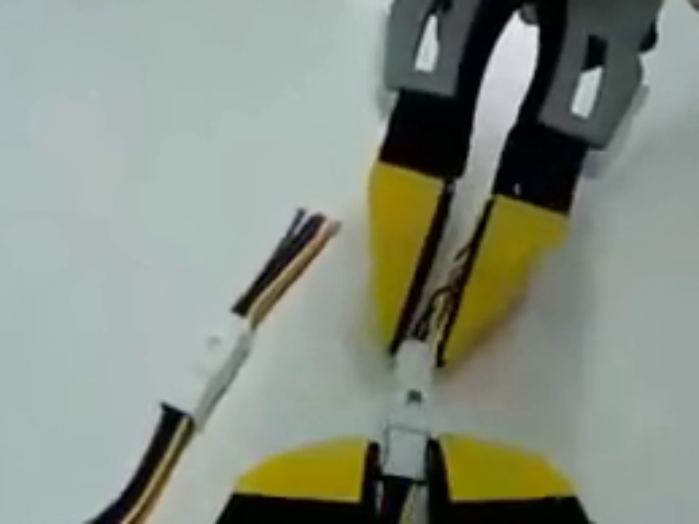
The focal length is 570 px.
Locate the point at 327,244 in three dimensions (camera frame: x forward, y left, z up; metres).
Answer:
(0.202, 0.008, 0.006)

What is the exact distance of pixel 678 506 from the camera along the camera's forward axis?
12.8 centimetres

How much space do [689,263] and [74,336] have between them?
228 millimetres

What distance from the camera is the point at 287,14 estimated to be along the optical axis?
381 mm

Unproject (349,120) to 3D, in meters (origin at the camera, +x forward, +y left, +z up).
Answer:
(0.270, 0.001, 0.068)

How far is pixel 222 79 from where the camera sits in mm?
294

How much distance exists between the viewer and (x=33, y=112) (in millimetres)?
258

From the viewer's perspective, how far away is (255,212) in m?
0.212

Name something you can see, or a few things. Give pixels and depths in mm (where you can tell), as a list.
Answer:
- spare cable (201,382)
- joined connector (408,395): 141 mm

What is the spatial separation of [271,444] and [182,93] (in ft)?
0.666

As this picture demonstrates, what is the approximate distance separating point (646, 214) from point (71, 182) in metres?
0.248

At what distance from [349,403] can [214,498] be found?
4.6 centimetres

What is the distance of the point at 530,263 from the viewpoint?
5.62 inches

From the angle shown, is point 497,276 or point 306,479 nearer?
point 306,479

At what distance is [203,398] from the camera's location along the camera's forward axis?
0.147m

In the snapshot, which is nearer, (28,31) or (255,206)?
(255,206)

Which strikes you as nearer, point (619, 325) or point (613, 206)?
point (619, 325)

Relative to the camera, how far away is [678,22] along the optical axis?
0.493 metres
